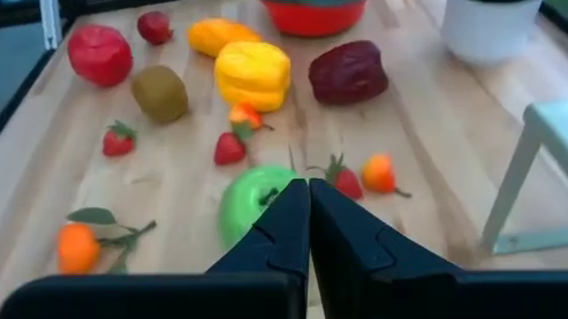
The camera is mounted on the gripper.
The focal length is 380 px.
Q1. Measured against the small orange fruit at 80,248, does the maroon fruit at 348,80 sit left or right in the frame?
1. left
2. right
A1. 2

Q2. Which side of the jaws is the green apple on in the picture, left or right?
1. left
2. right
A2. 1

Q3. Out of reach or not: with a 62 cm straight-line reach from the fingertips, is the yellow pepper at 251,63 out of reach?
1. No
2. Yes
A3. 1

Q4. Seen from the camera, does the yellow pepper have to move closer or farther to get over to the green apple?
1. closer
2. farther
A4. 1

Q5. Which vertical direction in the image takes the gripper away from the small orange fruit at 80,248, down or up?
1. down
2. up
A5. 2

Q6. with the yellow pepper as reference, is the green apple up or down in the image
1. down
2. up
A6. 1

